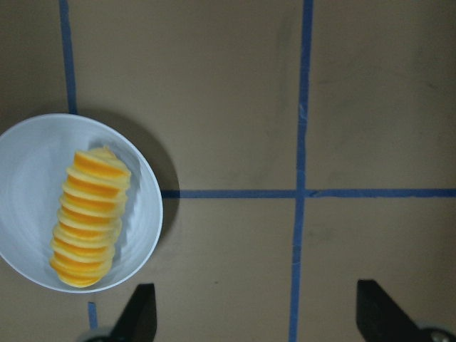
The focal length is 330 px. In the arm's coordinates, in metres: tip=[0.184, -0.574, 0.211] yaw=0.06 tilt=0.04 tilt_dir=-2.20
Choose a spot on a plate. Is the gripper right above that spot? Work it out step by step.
Plate: pixel (38, 147)
Spot straight below the gripper: (245, 195)
Error right in the image ≈ -0.224 m
Error up in the image ≈ 0.060 m
Image right, in the arm's axes = (cos(yaw), sin(yaw)) = (cos(0.06), sin(0.06)) = (0.998, 0.060)
Image up, in the arm's axes = (-sin(yaw), cos(yaw)) = (-0.060, 0.998)
Move = error right · image right + error up · image up = -0.224 · (0.998, 0.060) + 0.060 · (-0.060, 0.998) = (-0.227, 0.046) m
New position = tip + move = (0.184, -0.574) + (-0.227, 0.046) = (-0.043, -0.528) m
Length of the move = √((-0.227)² + 0.046²) = 0.232 m
Lined up (within 0.02 m)? 0.232 ≥ 0.02, so no
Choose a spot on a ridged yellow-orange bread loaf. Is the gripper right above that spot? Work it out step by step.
Ridged yellow-orange bread loaf: pixel (86, 231)
Spot straight below the gripper: (245, 195)
Error right in the image ≈ -0.162 m
Error up in the image ≈ -0.024 m
Image right, in the arm's axes = (cos(yaw), sin(yaw)) = (cos(0.06), sin(0.06)) = (0.998, 0.060)
Image up, in the arm's axes = (-sin(yaw), cos(yaw)) = (-0.060, 0.998)
Move = error right · image right + error up · image up = -0.162 · (0.998, 0.060) + (-0.024) · (-0.060, 0.998) = (-0.160, -0.034) m
New position = tip + move = (0.184, -0.574) + (-0.160, -0.034) = (0.024, -0.608) m
Length of the move = √((-0.160)² + (-0.034)²) = 0.164 m
Lined up (within 0.02 m)? 0.164 ≥ 0.02, so no
